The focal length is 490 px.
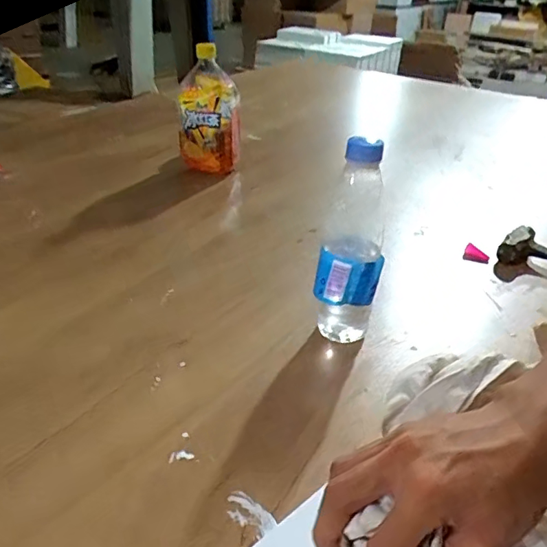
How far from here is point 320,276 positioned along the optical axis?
466 mm

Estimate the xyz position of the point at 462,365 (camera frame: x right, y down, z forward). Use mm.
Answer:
(142, 69, 371)

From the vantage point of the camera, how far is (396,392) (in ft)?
1.153

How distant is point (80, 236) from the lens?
2.130ft

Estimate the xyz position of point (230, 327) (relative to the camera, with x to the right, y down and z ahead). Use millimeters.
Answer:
(-46, 57, 524)

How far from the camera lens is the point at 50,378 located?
437 mm

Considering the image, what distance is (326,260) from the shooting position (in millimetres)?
462

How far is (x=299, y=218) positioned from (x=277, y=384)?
1.191ft

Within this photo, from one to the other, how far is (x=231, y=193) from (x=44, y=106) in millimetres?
2163

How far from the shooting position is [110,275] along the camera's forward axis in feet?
1.956

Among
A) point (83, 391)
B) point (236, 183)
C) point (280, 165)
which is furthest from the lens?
point (280, 165)

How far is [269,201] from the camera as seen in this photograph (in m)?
0.797

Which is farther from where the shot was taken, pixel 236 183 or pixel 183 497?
pixel 236 183

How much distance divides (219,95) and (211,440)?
0.614 meters

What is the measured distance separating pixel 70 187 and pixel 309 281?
54.5 cm

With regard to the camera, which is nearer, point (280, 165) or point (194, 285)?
point (194, 285)

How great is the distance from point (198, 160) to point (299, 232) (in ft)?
0.841

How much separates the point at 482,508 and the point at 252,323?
319mm

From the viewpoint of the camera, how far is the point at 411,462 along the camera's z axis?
0.260 m

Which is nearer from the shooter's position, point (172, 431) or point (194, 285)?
point (172, 431)

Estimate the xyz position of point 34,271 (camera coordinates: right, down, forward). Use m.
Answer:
(-0.284, -0.002, 0.585)

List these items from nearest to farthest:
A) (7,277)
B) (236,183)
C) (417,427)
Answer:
(417,427), (7,277), (236,183)

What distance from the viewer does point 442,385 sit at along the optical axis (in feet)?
1.132
